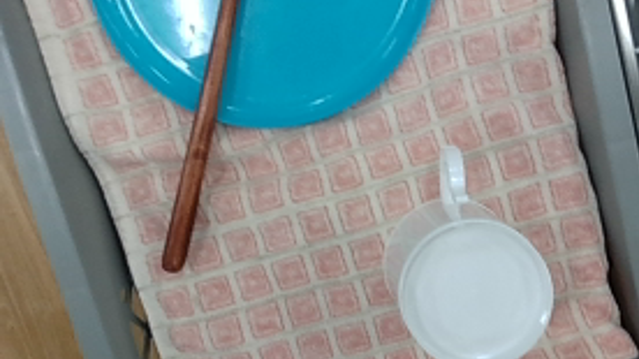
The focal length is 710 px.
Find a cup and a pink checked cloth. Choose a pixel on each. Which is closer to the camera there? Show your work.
Cup: pixel (468, 281), depth ≈ 30.9 cm
Pink checked cloth: pixel (290, 353), depth ≈ 39.4 cm
Depths: 30.9 < 39.4
Closer to the camera: cup
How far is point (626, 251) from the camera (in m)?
0.36
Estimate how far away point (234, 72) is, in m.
0.37
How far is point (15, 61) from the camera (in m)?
0.35
